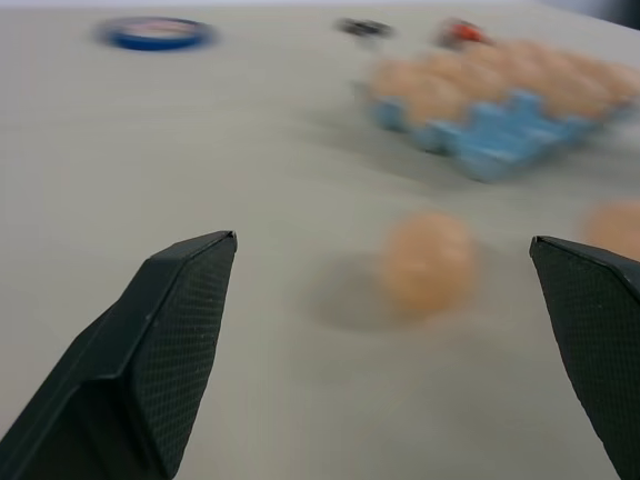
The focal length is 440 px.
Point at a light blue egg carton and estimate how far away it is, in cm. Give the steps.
Location: (501, 139)
Edges: (484, 104), (488, 182)
Apparent span = √((488 - 484)² + (182 - 104)²) = 78 px
True span ≈ 5.0 cm
Depth = focal length · true span / apparent span = 440 · 5.0 / 78 = 28.2 cm
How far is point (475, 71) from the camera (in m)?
0.310
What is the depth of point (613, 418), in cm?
7.1
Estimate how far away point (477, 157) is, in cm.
27.5
